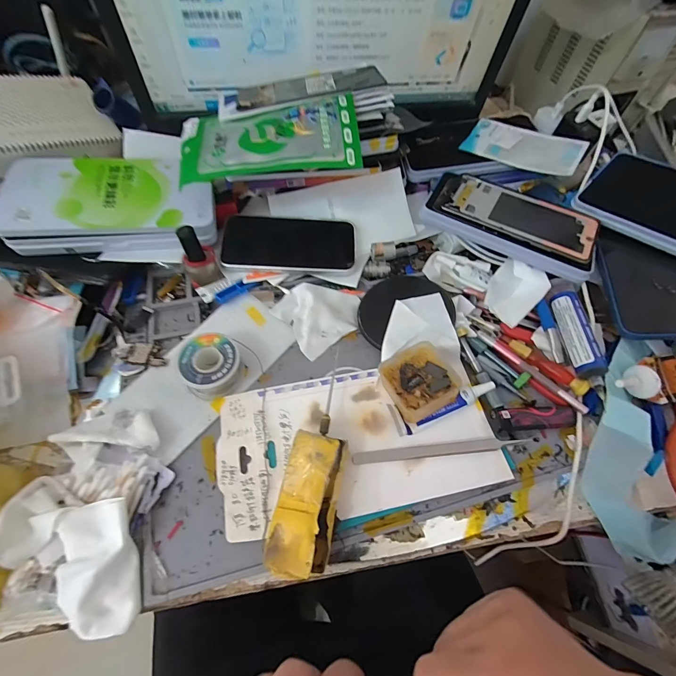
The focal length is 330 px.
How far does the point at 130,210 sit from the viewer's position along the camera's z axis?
33.2 cm

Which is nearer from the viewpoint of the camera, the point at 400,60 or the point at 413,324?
the point at 413,324

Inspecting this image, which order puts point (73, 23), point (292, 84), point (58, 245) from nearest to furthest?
1. point (58, 245)
2. point (292, 84)
3. point (73, 23)

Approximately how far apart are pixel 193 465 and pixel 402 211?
1.117 ft

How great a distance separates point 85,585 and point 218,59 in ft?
1.59

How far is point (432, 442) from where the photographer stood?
0.29 m

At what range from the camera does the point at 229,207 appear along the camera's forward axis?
38.7 cm

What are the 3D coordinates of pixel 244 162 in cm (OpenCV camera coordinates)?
(-8.7, -16.3, 31.1)

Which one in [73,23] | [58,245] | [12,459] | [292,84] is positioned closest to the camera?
[12,459]

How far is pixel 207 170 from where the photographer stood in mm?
310

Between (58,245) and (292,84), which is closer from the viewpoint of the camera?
(58,245)

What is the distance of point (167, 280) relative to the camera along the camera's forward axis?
37.2 cm

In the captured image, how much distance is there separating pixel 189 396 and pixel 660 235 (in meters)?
0.50

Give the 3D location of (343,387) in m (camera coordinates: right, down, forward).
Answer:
(0.006, 0.046, 0.313)

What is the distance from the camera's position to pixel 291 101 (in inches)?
13.56

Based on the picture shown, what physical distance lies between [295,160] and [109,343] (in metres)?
0.26

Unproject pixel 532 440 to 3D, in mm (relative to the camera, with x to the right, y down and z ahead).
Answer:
(177, 93, 303)

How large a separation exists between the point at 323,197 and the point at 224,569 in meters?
0.37

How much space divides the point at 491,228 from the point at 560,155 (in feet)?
0.53

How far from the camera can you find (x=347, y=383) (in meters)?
0.32

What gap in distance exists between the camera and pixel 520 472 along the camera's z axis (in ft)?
0.94

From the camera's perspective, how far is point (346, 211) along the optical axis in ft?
1.28

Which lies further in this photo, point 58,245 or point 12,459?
point 58,245
